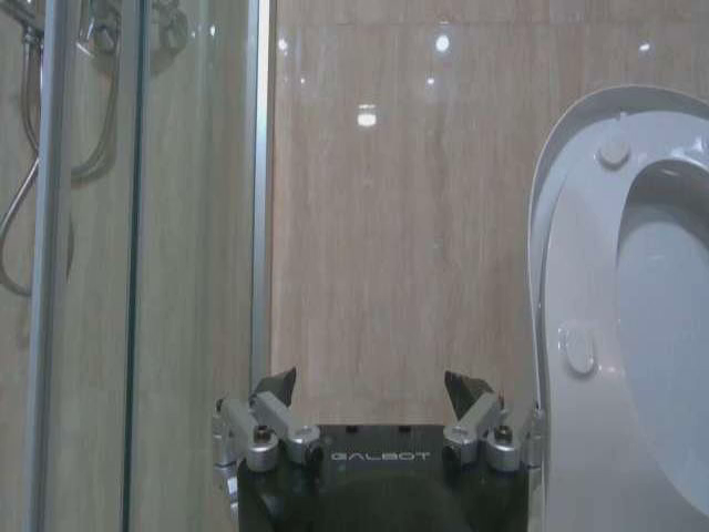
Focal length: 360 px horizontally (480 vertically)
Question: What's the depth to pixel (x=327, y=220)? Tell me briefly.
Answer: About 76.0 centimetres from the camera.

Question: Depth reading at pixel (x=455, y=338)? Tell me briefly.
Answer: About 70.7 centimetres.

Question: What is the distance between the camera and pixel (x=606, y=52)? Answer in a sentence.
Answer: It's roughly 75.0 centimetres from the lens.

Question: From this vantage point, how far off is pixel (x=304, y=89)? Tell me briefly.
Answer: Depth: 78.5 centimetres.

